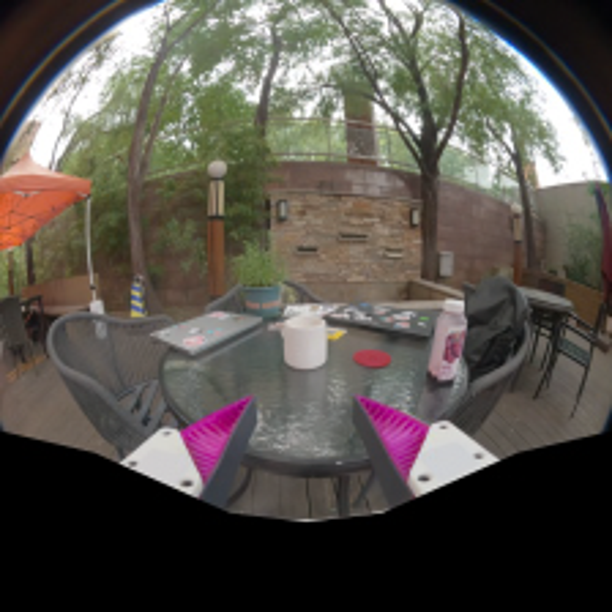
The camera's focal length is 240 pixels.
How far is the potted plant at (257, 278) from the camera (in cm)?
87.7
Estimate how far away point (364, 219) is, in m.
3.377
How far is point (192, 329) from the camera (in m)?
0.656
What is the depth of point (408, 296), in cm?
372.8
